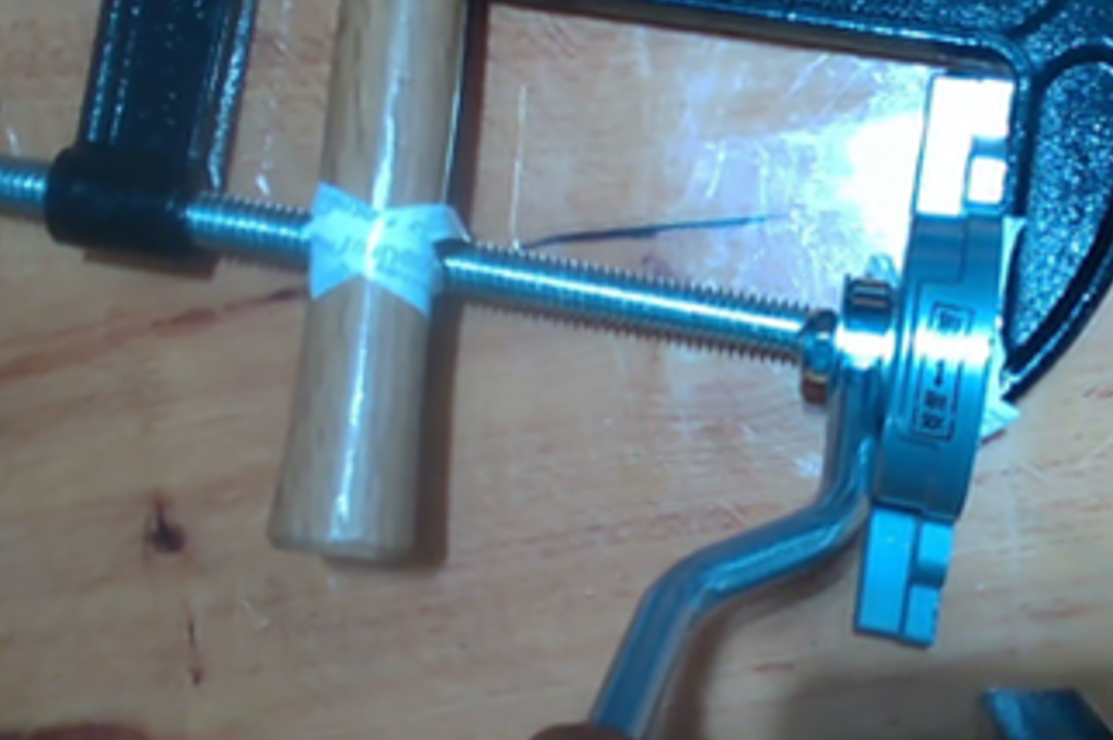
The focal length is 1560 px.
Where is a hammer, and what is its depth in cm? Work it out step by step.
Pixel: (343, 510)
Endpoints: (321, 139), (452, 153)
Size in pixels = √((452 − 321)² + (153 − 139)²) = 132 px
True size ≈ 3.3 cm
Depth = focal length × true size / size in pixels = 1560 × 3.3 / 132 = 39.0 cm
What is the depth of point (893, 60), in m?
0.443
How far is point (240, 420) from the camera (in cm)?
45.2
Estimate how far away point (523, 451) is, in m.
0.447
